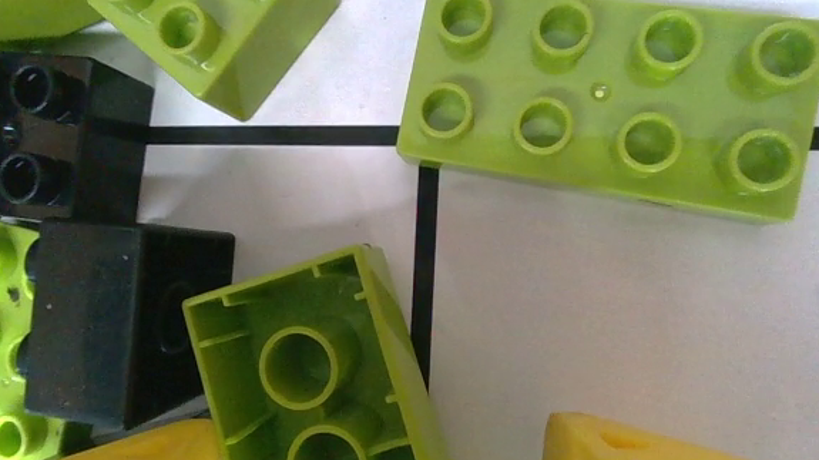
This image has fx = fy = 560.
Which way, left or right in the camera view, would the black brick @ (x=111, y=319) need to slide to close the horizontal gap with the upturned lime brick @ (x=325, y=419)?
=> right
Which of right or left would make the claim 'the black brick @ (x=111, y=319) isn't on the gripper's ___' a lie, judging by the camera view?
=> left
